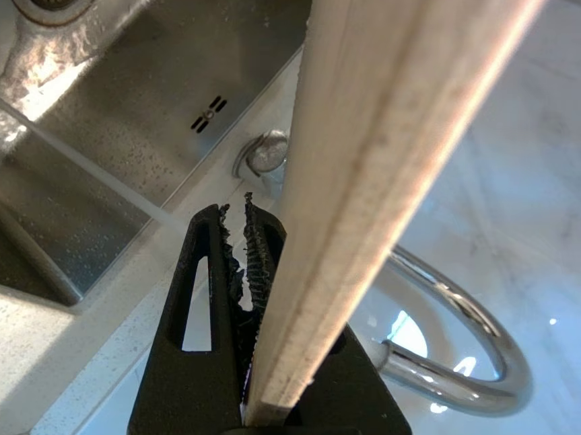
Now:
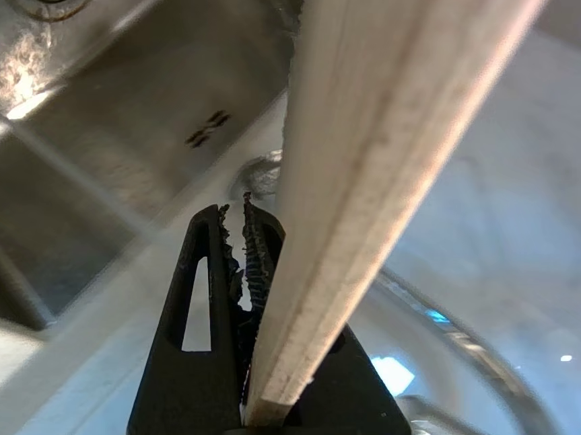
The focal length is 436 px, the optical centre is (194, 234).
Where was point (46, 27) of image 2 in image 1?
[54, 32]
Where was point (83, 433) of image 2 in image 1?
[117, 393]
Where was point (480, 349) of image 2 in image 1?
[462, 299]
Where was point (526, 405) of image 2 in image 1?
[500, 342]
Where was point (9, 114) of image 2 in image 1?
[28, 114]
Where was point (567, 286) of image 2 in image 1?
[556, 237]
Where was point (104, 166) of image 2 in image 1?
[117, 156]
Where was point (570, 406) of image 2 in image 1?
[557, 347]
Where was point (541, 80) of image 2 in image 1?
[535, 37]
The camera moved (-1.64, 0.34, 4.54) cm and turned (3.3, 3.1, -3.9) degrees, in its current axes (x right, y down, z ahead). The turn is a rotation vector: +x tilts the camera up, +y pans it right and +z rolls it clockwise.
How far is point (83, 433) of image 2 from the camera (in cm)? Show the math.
In image 1: (117, 393)
Lens distortion: small
With the camera's turn undone = (117, 393) rotated by (-3.3, -3.1, 3.9) degrees = (78, 418)
Shift in y = 418 − 433 = -15 px
Pixels from centre = 418 − 234 = 184 px
Depth = (focal length × move down − pixels from centre × move ahead) ÷ shift = (436 × 0.34 − 184 × 4.54) ÷ (-15) = (148.24 − 835.36) ÷ (-15) = -687.12 ÷ (-15) = 45.8 cm
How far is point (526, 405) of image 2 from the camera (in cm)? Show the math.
In image 1: (500, 342)
Lens distortion: too large to triangulate
Depth by eye ≈ 31.4 cm
